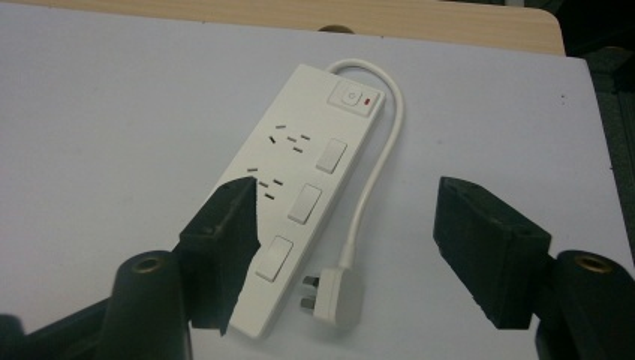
Give the depth of the white plug at (330, 299) relative to the camera. (Unit: inches) Format: JSON

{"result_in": 7.8}

At what distance from the camera does the spot at pixel (481, 251) appear (inches)? Format: JSON

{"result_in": 3.1}

Find the distance between the spot at pixel (321, 228) and the camera. (Unit: inches) Format: JSON

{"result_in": 9.5}

